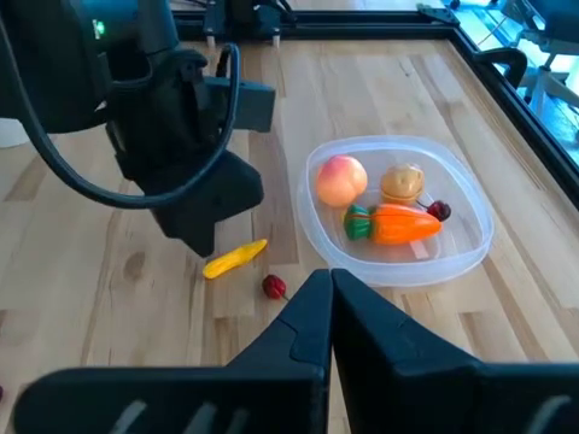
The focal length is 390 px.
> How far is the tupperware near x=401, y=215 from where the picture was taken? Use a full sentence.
The depth of the tupperware near x=401, y=215 is 363 millimeters.
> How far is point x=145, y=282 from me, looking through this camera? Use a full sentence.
The range from the camera to point x=145, y=282 is 346 millimeters.
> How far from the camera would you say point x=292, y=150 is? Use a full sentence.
Measured from the camera, point x=292, y=150 is 474 millimeters away.
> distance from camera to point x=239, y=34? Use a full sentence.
Point x=239, y=34 lies at roughly 644 millimeters from the camera.
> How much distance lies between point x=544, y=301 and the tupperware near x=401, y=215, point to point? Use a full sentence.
The Euclidean distance from point x=544, y=301 to the tupperware near x=401, y=215 measures 149 millimeters.
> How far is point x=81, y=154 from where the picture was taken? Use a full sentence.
In this image, the depth of point x=81, y=154 is roughly 455 millimeters.
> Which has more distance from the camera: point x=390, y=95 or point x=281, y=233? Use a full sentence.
Of point x=281, y=233 and point x=390, y=95, the more distant from the viewpoint is point x=390, y=95.
